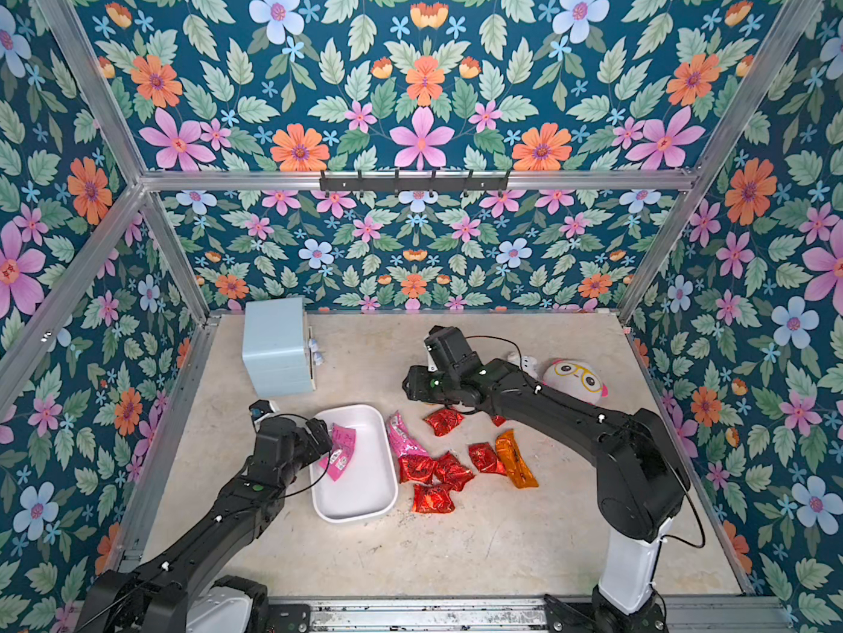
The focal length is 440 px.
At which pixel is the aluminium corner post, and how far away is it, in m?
(725, 150), 0.884 m
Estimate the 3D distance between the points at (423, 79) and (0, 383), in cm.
82.9
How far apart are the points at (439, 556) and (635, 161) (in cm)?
90.0
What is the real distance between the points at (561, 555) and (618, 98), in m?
0.872
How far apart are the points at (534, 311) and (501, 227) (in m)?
0.308
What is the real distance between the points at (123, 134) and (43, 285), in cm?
35.4
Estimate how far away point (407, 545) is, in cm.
84.3
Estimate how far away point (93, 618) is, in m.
0.418
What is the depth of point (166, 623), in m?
0.412
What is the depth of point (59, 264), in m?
0.755
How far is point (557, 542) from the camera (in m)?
0.849
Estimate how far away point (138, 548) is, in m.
0.853
